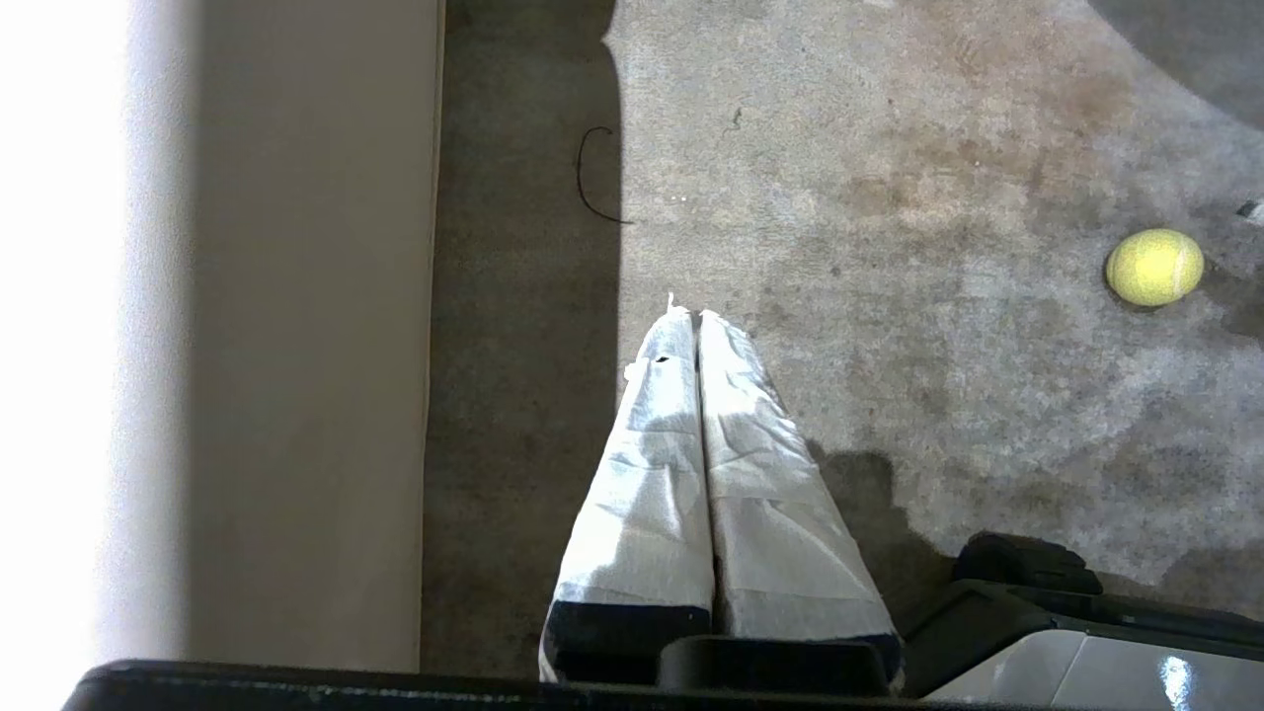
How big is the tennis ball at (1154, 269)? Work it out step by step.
Real size ≈ 6.7 cm
Opposite edges: (1142, 231), (1166, 304)
Size in pixels = √((1166 - 1142)² + (304 - 231)²) = 77 px
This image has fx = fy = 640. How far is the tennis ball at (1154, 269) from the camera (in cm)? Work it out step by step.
Depth = focal length · real size / size in pixels = 640 · 6.7 / 77 = 55.7 cm
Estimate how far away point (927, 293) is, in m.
0.598
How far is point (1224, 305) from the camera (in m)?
0.593
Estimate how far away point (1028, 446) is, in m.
0.599
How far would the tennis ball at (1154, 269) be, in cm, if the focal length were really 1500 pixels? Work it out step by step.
Depth = focal length · real size / size in pixels = 1500 · 6.7 / 77 = 130.5 cm
